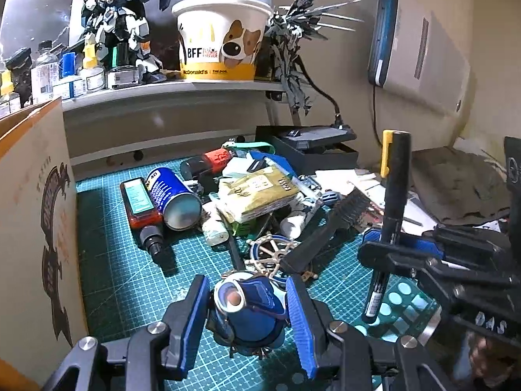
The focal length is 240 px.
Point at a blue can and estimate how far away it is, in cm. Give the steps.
Location: (179, 206)
Edges: (156, 207), (188, 189)
Span in the image = sqrt((188 - 156)**2 + (207 - 189)**2) = 37 px
Real span ~ 3.8 cm
Distance from the camera = focal length * real span / span in the image = 240 * 3.8 / 37 = 24.6 cm
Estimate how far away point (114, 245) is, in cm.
23.2
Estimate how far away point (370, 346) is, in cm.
6.5
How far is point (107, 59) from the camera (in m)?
0.29
